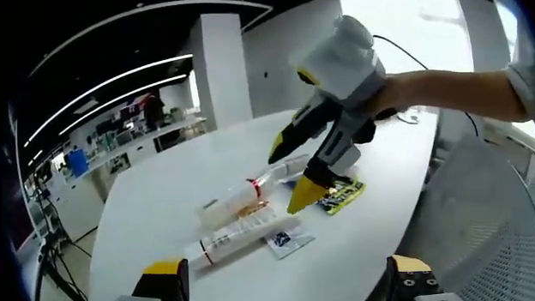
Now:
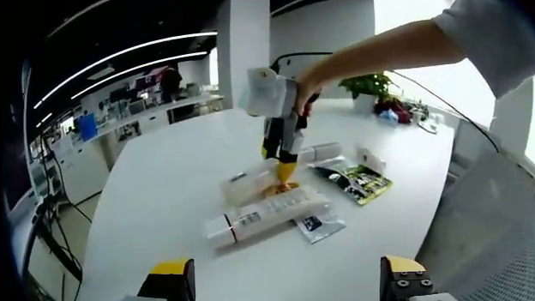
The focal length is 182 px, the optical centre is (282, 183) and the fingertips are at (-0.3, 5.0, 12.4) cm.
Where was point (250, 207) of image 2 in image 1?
[222, 230]
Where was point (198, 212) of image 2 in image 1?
[179, 238]
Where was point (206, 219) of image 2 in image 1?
[185, 245]
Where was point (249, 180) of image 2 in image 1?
[220, 205]
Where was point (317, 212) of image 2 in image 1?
[286, 227]
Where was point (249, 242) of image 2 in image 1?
[224, 262]
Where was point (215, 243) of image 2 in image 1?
[194, 266]
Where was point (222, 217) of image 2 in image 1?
[198, 243]
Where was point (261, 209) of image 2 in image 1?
[231, 232]
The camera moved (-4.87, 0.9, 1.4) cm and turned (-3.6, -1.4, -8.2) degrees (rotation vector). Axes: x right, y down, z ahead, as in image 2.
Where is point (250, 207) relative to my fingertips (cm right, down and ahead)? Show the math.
In image 1: (222, 230)
Lens distortion: too large to triangulate
Depth ~ 24.9 cm
Right of the camera = (x - centre x) * depth / focal length = (250 - 282) * 24.9 / 182 = -4.4 cm
Down from the camera = (y - centre y) * depth / focal length = (207 - 183) * 24.9 / 182 = 3.3 cm
Offset = (right, down, depth) - fingertips = (-4.4, 3.3, 24.9) - (-0.3, 5.0, 12.4) = (-4.1, -1.7, 12.5) cm
Would closing now pinch that exact spot? no
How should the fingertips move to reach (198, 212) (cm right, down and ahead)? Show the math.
In image 1: (179, 238)
Lens distortion: too large to triangulate
Depth ~ 28.1 cm
Right of the camera ~ -14.2 cm
Down from the camera ~ 4.9 cm
Offset = (right, down, depth) - fingertips = (-14.2, 4.9, 28.1) - (-0.3, 5.0, 12.4) = (-13.9, -0.1, 15.7) cm
Would closing now pinch that exact spot? no
